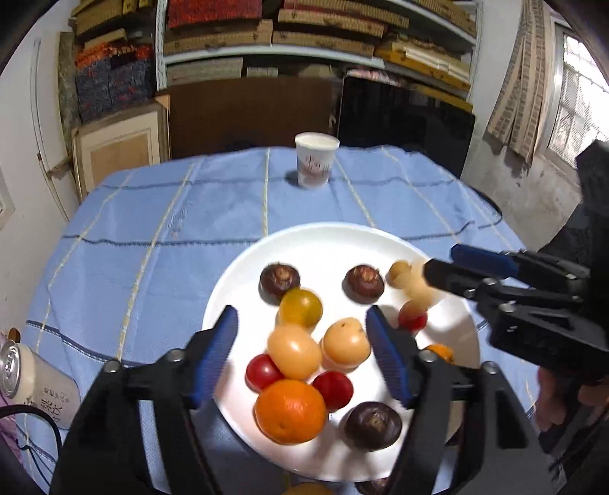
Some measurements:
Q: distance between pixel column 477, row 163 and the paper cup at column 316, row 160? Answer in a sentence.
The 3D distance between pixel column 477, row 163 and the paper cup at column 316, row 160 comes to 1.598m.
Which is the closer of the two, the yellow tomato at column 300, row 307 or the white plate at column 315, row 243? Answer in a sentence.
In this photo, of the yellow tomato at column 300, row 307 and the white plate at column 315, row 243, the one closer to the camera is the yellow tomato.
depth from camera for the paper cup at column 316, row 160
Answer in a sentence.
In camera coordinates, the paper cup at column 316, row 160 has a depth of 0.350m.
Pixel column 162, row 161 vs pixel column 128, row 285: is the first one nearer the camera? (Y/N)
N
